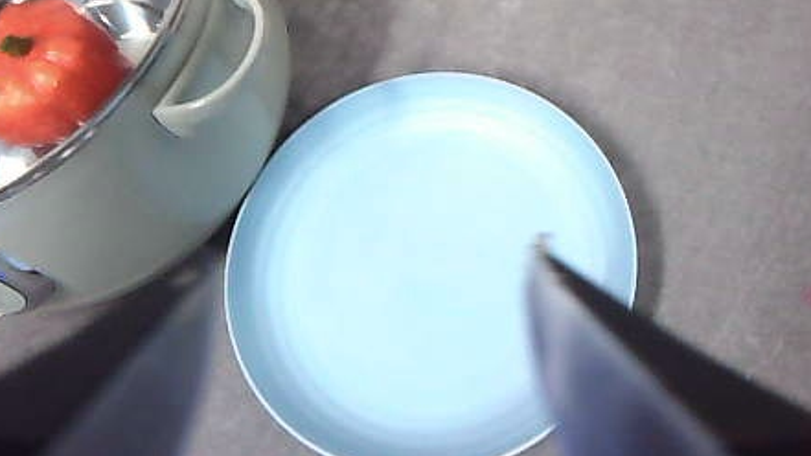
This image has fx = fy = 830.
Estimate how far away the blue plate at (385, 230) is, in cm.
39.4
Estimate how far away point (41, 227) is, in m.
0.360
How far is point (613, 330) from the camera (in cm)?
10.1
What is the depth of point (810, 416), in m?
0.086
